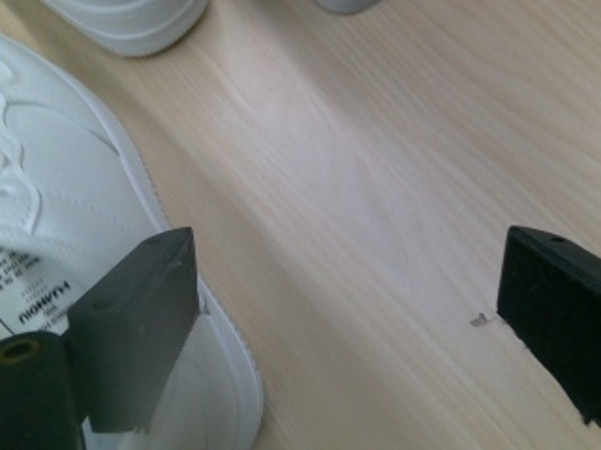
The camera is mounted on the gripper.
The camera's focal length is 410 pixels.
Measured from the camera, pixel (280, 173) is 23.1 cm away.
Measured from the camera, pixel (447, 66) is 24.1 cm away.
Measured from the camera, pixel (346, 224) is 22.2 cm away.
Measured from the camera, pixel (583, 102) is 23.0 cm away.
Measured from the camera, pixel (228, 152) is 23.6 cm away.
